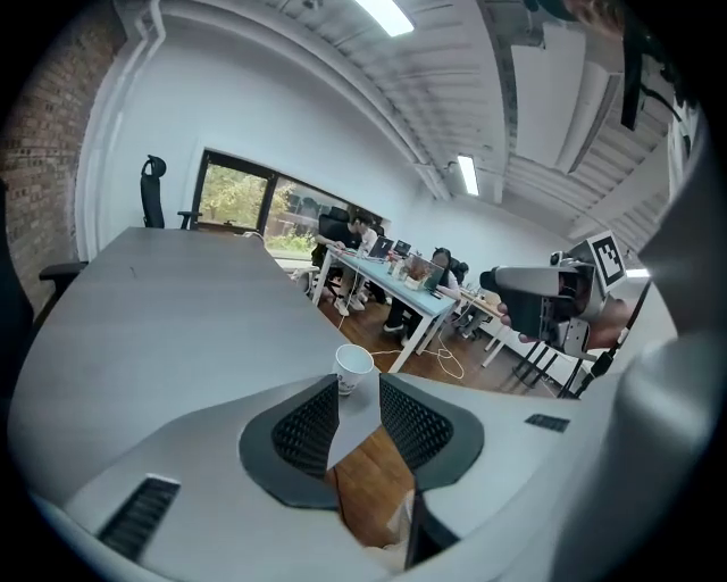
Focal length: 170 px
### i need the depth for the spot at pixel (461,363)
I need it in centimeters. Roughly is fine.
Somewhere near 203 centimeters.

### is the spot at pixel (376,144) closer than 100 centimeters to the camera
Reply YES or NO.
NO.

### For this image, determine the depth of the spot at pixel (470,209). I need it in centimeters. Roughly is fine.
359 centimeters, roughly.

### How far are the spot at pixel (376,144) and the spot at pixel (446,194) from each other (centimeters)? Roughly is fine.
Roughly 213 centimeters in a straight line.

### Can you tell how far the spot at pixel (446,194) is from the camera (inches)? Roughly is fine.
Roughly 141 inches.

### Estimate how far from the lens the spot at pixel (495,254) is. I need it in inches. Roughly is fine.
The depth is 131 inches.

